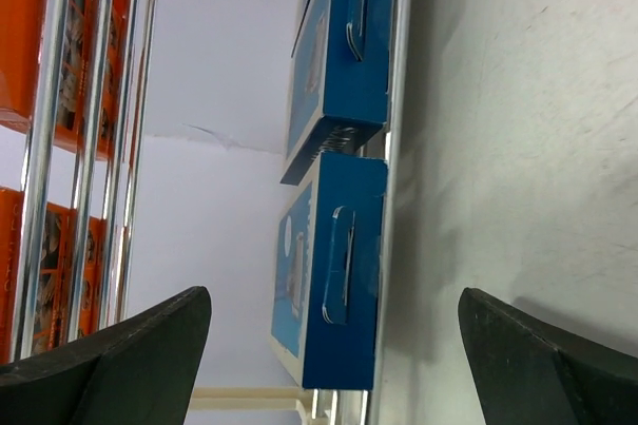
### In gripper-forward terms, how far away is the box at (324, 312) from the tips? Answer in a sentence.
To be level with the box at (324, 312), the gripper must still advance 0.011 meters.

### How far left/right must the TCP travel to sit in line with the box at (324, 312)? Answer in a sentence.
The lateral shift required before the jaws line up with the box at (324, 312) is 0.002 meters left.

